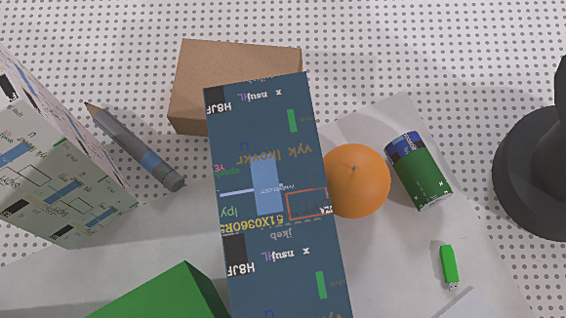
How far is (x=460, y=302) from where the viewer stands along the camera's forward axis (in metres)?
0.461

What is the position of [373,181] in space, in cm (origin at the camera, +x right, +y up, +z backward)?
(7.0, -1.8, -44.7)

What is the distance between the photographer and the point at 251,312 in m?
0.270

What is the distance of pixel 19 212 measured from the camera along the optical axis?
40.3cm

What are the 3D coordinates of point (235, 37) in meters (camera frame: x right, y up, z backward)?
(-0.045, 0.117, -0.561)

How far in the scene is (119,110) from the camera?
0.543 metres

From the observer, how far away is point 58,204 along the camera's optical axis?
426mm

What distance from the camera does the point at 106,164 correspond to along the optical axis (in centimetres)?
46.9

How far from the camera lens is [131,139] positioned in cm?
51.4

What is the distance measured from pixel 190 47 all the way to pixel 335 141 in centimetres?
15.2

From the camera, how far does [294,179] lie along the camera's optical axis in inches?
11.46

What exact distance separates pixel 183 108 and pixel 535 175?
0.967 ft

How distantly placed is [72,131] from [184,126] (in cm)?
11.6

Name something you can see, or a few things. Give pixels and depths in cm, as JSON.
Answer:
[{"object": "battery", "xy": [418, 171], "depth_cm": 47.0}, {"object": "plug", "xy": [449, 267], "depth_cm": 46.7}, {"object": "marker", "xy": [136, 148], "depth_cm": 51.0}]
